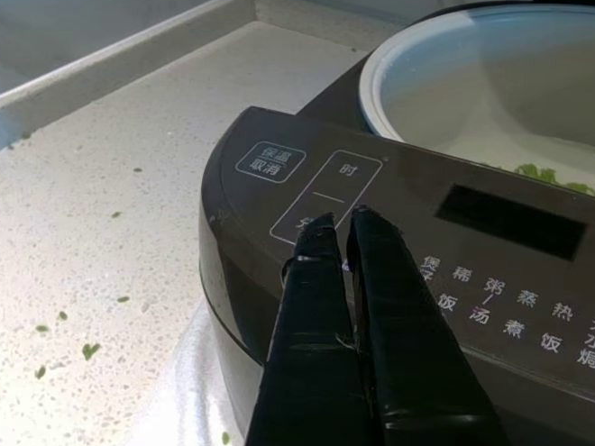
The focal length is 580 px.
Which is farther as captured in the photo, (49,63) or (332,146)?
(49,63)

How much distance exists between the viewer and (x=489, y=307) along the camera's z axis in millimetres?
150

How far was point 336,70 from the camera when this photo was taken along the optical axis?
69.1cm

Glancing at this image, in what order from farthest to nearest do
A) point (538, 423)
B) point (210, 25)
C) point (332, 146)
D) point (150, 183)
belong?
1. point (210, 25)
2. point (150, 183)
3. point (332, 146)
4. point (538, 423)

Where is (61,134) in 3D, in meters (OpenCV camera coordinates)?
(-0.238, -0.088, 0.598)

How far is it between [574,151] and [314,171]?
0.931ft

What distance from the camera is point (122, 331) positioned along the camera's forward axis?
1.309ft

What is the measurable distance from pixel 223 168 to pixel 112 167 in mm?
373

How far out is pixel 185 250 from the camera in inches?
18.09

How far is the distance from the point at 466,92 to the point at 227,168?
238 millimetres

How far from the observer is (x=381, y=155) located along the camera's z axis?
0.203m

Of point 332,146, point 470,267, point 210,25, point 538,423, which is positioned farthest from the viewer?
point 210,25

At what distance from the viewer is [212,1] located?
0.759m

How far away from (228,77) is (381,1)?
207 mm

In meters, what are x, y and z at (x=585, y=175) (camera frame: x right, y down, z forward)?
(0.200, -0.033, 0.398)

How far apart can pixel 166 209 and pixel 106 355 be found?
0.505ft

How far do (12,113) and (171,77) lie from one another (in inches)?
7.19

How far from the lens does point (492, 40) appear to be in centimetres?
37.8

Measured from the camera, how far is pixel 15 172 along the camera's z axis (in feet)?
1.801

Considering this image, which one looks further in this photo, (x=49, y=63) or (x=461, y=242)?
(x=49, y=63)

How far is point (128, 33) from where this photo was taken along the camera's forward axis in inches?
26.52

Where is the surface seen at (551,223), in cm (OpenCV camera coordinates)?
(7.5, 0.0, 17.0)

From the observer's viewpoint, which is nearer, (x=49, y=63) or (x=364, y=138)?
(x=364, y=138)
